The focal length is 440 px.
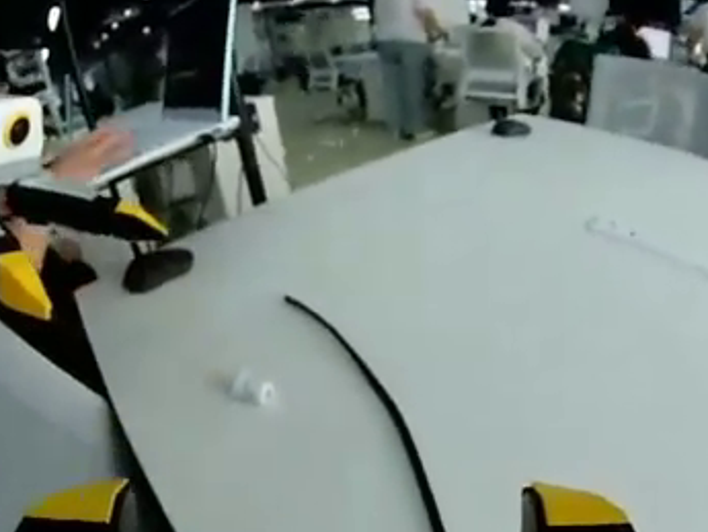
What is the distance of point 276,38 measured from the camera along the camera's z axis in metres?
4.87

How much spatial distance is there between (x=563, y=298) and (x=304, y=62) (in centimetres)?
534.2

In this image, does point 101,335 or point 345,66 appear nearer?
point 101,335

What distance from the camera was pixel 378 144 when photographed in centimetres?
376.1

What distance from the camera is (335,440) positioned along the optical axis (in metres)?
0.29

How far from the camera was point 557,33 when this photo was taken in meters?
3.21

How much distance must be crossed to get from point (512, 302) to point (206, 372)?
0.989 feet

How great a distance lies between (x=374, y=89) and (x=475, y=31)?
1806 mm

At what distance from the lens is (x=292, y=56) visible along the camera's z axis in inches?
195.83

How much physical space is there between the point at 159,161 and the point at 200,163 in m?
1.80

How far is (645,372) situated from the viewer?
304mm

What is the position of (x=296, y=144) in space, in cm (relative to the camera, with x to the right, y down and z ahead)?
(-54.2, -117.7, 407.3)

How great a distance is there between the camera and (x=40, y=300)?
0.21 m

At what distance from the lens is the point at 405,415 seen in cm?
30.9

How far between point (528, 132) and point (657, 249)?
1.879ft

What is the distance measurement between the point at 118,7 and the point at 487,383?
5145mm

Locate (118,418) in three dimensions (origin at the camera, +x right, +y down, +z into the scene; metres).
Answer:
(-0.214, 0.139, 0.338)

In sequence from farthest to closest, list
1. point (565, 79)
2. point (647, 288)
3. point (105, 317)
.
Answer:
point (565, 79) → point (105, 317) → point (647, 288)

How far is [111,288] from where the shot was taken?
0.52 m

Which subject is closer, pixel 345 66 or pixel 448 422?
pixel 448 422

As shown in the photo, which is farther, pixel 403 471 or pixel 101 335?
pixel 101 335

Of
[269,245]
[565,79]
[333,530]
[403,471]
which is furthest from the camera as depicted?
[565,79]

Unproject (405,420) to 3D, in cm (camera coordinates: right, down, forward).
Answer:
(3.9, 11.3, 30.6)
